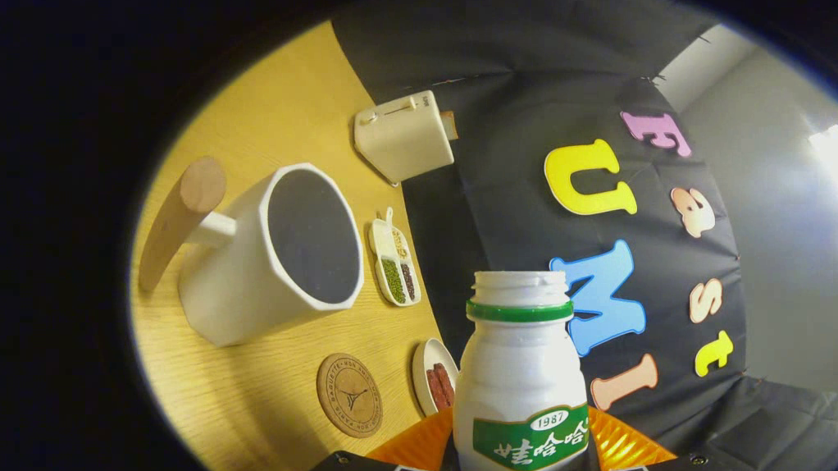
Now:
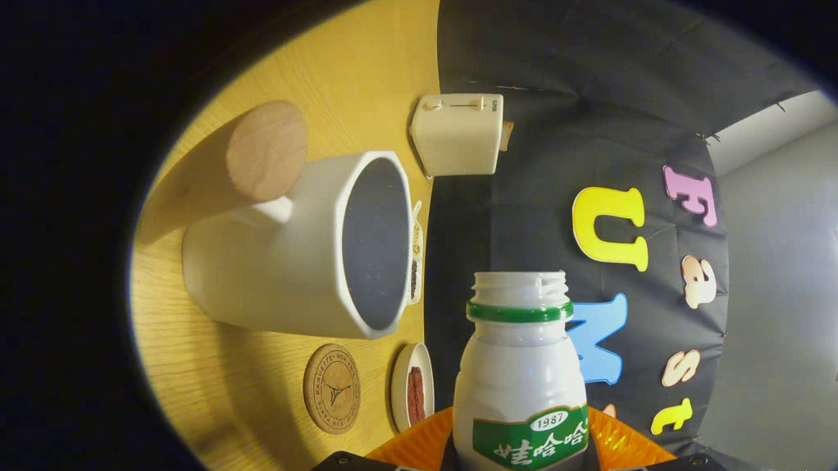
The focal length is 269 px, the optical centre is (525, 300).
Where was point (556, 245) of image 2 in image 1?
[540, 212]
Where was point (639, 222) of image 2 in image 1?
[615, 169]
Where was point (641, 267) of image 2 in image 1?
[631, 209]
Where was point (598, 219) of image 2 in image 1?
[574, 176]
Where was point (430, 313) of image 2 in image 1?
[443, 309]
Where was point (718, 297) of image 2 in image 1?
[719, 221]
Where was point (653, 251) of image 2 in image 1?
[639, 192]
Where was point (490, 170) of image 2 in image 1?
[449, 160]
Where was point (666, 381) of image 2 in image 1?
[695, 318]
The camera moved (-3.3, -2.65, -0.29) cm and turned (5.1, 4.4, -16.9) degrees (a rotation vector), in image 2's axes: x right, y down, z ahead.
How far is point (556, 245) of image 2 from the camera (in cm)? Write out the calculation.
Same point in image 1: (540, 212)
Lens distortion: too large to triangulate
Depth by eye ≈ 82.1 cm
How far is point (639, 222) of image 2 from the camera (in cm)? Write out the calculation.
Same point in image 1: (615, 169)
Lens distortion: too large to triangulate
Depth by eye ≈ 90.1 cm
